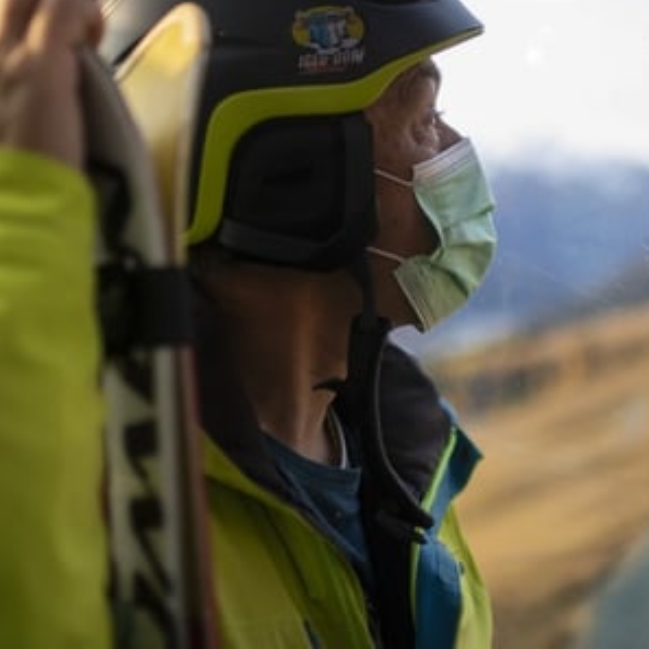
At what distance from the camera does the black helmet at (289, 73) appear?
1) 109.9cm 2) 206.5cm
2)

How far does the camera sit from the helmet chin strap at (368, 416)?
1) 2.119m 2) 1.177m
1)

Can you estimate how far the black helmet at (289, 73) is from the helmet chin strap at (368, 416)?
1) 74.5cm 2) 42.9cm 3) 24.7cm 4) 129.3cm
3)

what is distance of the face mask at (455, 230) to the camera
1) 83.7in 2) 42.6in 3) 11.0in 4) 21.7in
1)

